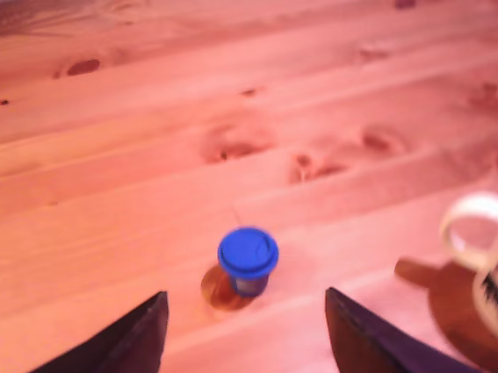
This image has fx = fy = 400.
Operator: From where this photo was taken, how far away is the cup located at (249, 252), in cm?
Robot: 24 cm
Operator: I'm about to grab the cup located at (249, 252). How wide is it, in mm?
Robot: 34 mm
